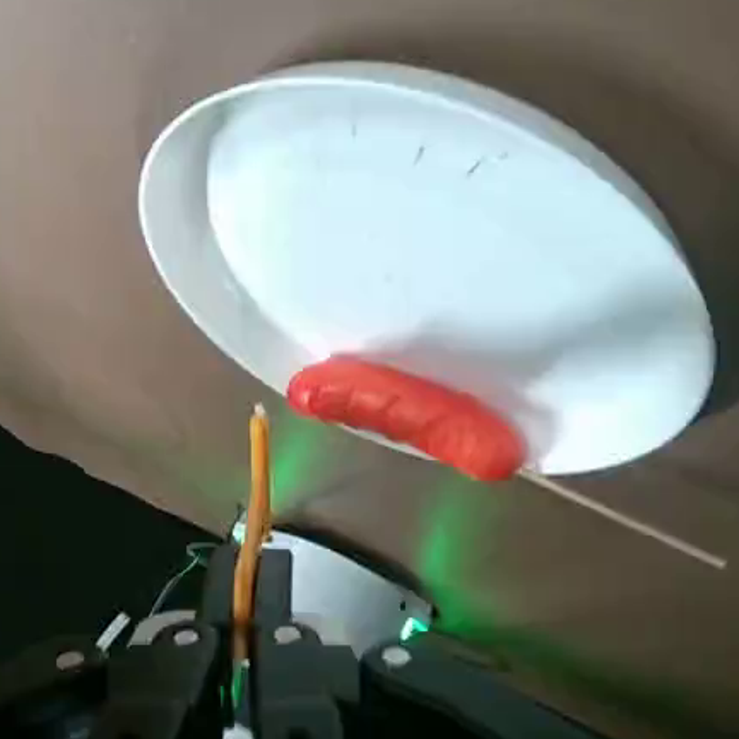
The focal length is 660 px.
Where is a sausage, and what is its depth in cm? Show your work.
Location: (389, 402)
Edges: (299, 372), (523, 454)
Apparent span = sqrt((523 - 299)^2 + (454 - 372)^2) = 239 px
True span: about 9.5 cm
Depth = focal length * true span / apparent span = 660 * 9.5 / 239 = 26.2 cm
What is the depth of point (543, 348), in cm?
21.6
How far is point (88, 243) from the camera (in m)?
0.306
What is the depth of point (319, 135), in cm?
18.5
